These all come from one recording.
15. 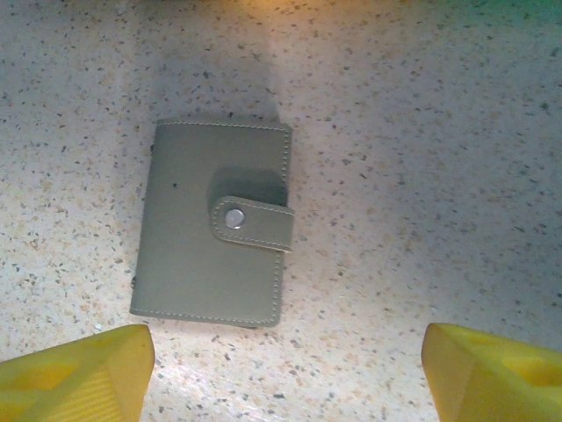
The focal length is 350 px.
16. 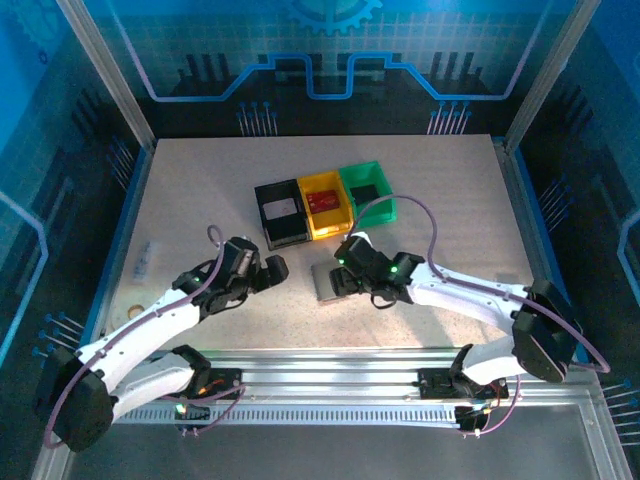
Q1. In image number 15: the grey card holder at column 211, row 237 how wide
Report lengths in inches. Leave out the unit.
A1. 3.2

